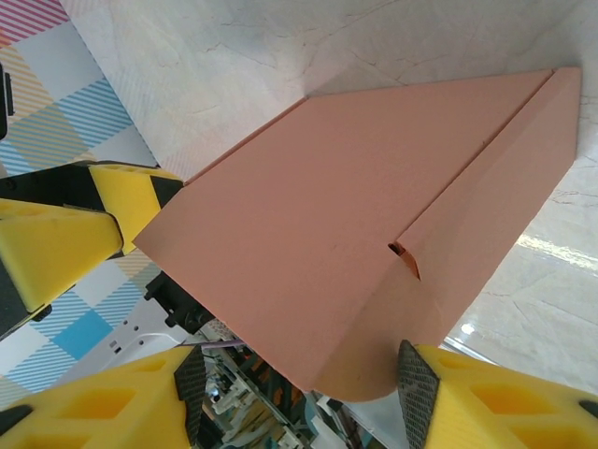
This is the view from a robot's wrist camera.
the box near column 328, row 243 along-axis offset from the gripper tips (inches)	1.3
side shift to align with the box near column 328, row 243 (inches; positive means right)	+0.3
Vertical end effector aim correction toward the box near column 328, row 243 (wrist cam)	up
